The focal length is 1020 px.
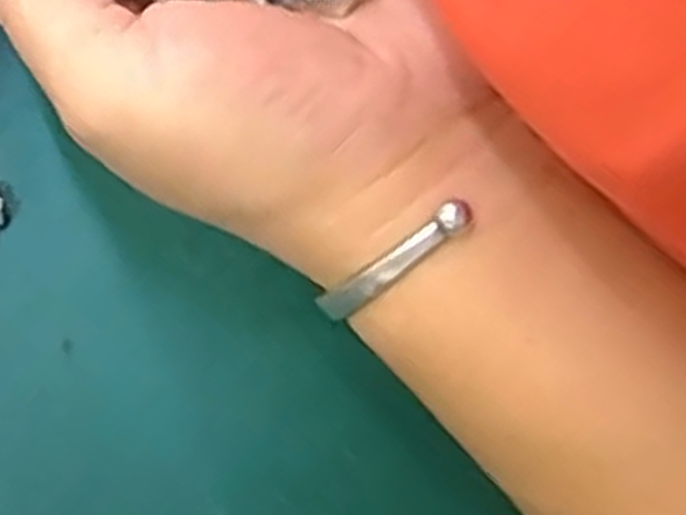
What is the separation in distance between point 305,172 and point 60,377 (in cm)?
8.4

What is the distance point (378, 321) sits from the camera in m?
0.20

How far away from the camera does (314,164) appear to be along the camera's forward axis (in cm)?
18.4

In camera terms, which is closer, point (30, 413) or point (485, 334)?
point (485, 334)

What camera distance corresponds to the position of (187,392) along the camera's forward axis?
0.761 feet

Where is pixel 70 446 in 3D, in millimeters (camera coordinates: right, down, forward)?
(-61, 43, 224)

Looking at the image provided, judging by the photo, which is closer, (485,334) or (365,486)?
(485,334)

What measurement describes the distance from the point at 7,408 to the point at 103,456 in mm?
25

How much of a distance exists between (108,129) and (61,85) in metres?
0.01

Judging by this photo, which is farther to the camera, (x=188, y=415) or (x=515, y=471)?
(x=188, y=415)

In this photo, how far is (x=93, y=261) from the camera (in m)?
0.23

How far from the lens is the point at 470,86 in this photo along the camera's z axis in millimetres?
204

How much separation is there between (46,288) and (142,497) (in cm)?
5.3

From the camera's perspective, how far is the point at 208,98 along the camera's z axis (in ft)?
0.58

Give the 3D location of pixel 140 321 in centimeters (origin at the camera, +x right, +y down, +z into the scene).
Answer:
(-4.7, 1.5, 23.4)

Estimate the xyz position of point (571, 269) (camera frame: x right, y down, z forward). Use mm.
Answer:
(37, 2, 192)

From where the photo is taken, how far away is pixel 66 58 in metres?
0.18

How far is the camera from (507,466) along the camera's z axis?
0.20m

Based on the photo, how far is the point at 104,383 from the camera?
0.23m

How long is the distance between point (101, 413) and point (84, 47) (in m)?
0.09

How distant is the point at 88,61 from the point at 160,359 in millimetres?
80
